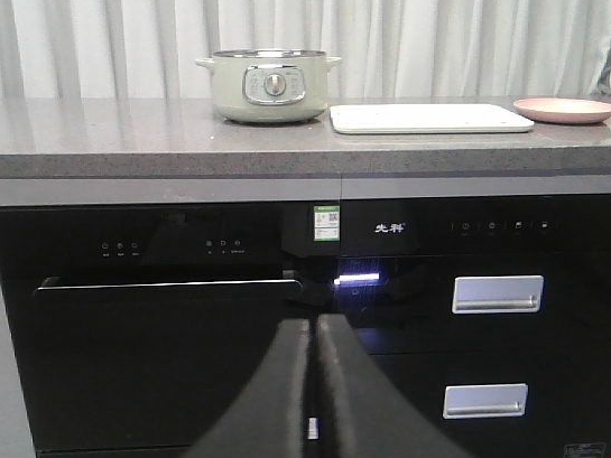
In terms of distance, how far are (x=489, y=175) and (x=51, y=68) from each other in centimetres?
116.7

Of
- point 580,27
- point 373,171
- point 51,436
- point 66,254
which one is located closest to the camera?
point 373,171

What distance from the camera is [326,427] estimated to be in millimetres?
101

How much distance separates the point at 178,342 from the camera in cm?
103.1

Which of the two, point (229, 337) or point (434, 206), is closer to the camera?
point (434, 206)

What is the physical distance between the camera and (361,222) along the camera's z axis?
3.065 feet

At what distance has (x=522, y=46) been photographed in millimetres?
1431

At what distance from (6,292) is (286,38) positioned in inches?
35.47

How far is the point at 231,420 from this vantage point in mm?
80

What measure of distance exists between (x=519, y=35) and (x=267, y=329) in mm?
1051

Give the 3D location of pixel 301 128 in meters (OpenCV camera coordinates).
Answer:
(-0.008, -0.192, 1.050)

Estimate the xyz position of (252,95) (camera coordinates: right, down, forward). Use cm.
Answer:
(-9.7, -24.8, 102.4)

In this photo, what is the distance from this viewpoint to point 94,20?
1.43m

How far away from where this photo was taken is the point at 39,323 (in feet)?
3.28

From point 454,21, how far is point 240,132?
74.6cm

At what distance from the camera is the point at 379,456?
0.07m

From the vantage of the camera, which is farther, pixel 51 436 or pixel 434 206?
pixel 51 436

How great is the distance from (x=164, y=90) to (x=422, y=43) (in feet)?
2.30

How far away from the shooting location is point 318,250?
0.95 metres

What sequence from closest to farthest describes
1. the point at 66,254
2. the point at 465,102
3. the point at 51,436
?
the point at 66,254 → the point at 51,436 → the point at 465,102

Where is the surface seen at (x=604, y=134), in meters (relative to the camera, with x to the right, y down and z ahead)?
(0.542, -0.171, 1.005)

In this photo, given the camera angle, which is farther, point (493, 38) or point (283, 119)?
point (493, 38)

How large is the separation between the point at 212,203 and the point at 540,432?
821 millimetres
